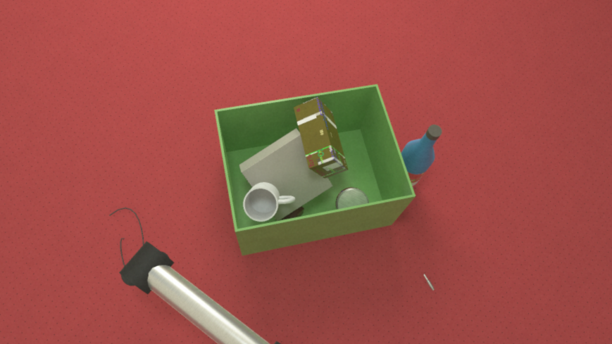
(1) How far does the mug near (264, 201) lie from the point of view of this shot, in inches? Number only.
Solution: 40.8
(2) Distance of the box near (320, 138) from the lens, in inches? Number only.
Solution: 38.9
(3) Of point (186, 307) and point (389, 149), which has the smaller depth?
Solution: point (186, 307)
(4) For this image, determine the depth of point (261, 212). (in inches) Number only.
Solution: 40.7
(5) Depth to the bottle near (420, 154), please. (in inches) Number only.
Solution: 40.1
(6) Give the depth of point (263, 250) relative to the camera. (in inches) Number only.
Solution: 44.4
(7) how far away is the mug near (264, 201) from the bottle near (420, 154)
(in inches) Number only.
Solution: 14.8
